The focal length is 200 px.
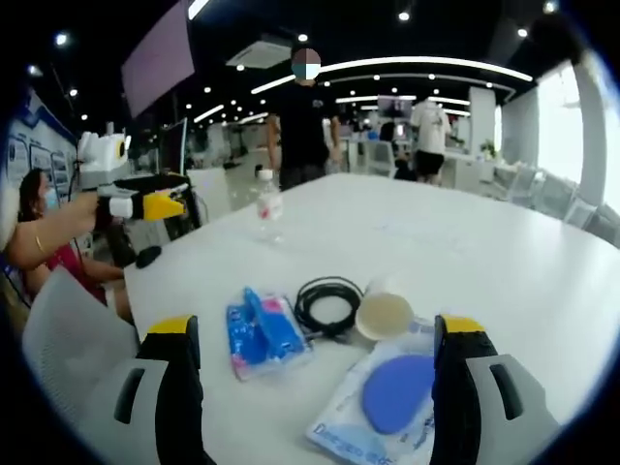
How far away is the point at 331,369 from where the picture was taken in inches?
8.11

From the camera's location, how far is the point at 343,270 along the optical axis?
384mm

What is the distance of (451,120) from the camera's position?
12.411 ft

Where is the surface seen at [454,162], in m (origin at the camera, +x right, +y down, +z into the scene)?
(1.965, -0.931, 2.286)

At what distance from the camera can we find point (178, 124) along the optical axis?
0.56m

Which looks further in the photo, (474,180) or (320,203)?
(474,180)

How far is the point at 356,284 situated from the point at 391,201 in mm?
474

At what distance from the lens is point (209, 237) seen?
1.791 feet

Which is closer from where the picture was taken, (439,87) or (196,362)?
(196,362)

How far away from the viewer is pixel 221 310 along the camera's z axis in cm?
30.1

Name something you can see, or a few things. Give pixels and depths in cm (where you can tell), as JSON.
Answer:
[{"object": "blue packet", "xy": [262, 329], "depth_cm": 23.4}, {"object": "grey chair", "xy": [68, 329]}, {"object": "bottle", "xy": [267, 204], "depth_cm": 46.0}]

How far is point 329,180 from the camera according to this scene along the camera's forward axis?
1042 millimetres

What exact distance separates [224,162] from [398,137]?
13.054ft

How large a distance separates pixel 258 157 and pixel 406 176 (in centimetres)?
356.9

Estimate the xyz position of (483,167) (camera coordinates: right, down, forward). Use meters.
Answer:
(2.394, -0.870, 2.076)

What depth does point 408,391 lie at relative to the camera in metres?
0.15

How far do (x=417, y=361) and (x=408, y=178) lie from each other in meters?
2.49

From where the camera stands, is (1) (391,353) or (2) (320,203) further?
(2) (320,203)
